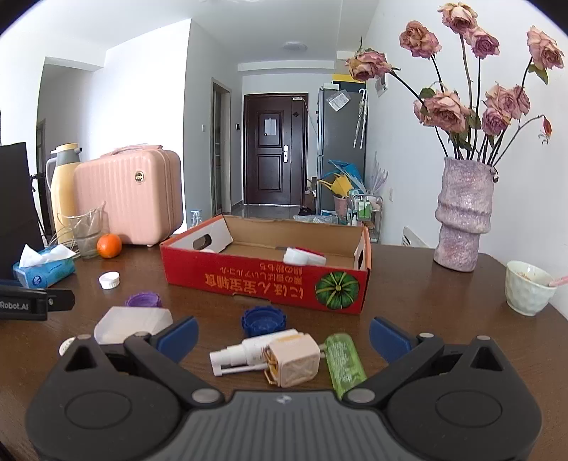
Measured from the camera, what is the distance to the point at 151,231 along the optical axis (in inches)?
22.26

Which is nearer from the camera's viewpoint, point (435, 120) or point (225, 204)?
point (435, 120)

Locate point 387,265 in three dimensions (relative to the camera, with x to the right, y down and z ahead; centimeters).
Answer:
(21.2, 1.9, 51.7)

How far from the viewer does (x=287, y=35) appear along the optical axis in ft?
8.639

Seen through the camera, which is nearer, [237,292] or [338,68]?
[237,292]

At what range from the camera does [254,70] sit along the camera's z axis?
3.817 m

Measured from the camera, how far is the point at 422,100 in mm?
375

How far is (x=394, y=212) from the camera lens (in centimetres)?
168.0

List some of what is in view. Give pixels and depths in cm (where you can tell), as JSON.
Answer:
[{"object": "white spray bottle", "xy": [249, 351], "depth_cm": 25.1}, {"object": "red cardboard box", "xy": [270, 282], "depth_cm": 36.6}, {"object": "green spray bottle", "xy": [343, 362], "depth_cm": 22.9}, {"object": "beige square bottle", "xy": [293, 358], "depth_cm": 22.4}, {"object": "blue cap", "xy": [263, 320], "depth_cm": 32.2}, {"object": "small white bowl", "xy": [527, 293]}]

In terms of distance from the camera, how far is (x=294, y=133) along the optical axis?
436.9 cm

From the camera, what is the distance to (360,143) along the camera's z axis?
107.94 inches

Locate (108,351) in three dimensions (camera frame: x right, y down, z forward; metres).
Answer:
(-0.060, 0.033, 0.071)

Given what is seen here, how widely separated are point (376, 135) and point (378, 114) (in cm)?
21.2

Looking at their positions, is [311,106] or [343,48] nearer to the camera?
[343,48]

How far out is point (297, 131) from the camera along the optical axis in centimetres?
435.0

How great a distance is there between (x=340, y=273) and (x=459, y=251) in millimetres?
336

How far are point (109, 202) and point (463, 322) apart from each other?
770mm

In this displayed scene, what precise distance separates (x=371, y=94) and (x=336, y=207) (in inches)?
51.70
